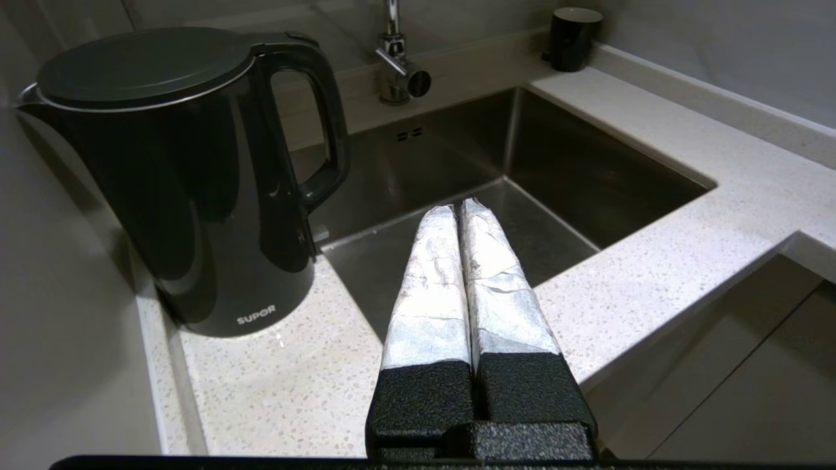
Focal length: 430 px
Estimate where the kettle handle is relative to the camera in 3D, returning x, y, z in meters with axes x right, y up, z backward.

-0.095, 0.136, -0.302

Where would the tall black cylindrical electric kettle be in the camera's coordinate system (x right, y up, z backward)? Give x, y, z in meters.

-0.150, 0.082, -0.238

